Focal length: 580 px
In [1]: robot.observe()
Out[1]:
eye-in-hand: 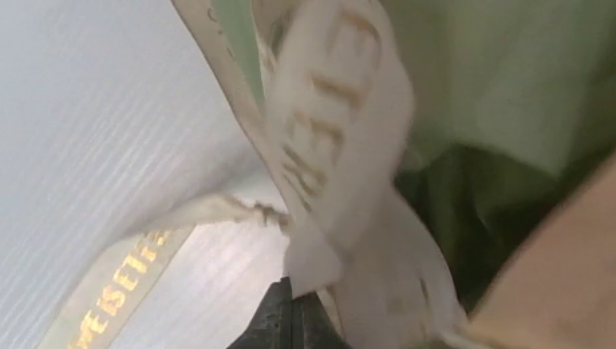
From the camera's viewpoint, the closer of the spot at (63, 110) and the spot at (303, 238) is the spot at (303, 238).
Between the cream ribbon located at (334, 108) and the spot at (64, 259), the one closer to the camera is the cream ribbon located at (334, 108).
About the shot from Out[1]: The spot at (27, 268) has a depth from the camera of 0.242 metres.
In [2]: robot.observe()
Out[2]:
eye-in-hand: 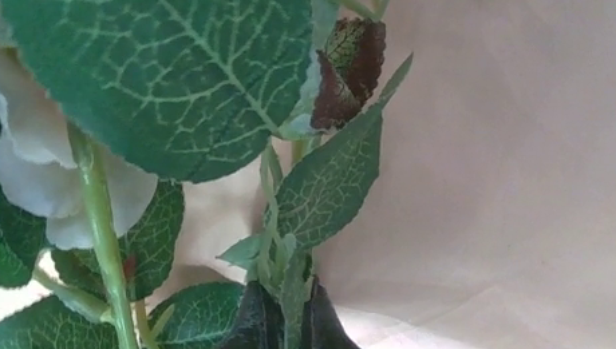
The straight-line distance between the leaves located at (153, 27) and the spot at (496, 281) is 0.100 metres.
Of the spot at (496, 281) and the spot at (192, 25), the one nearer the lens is the spot at (192, 25).
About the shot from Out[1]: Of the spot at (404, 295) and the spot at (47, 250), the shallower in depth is the spot at (404, 295).
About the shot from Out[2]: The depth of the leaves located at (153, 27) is 0.076 metres.
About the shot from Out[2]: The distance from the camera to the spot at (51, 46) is 0.073 metres.
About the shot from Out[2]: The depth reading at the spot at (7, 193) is 0.100 metres.
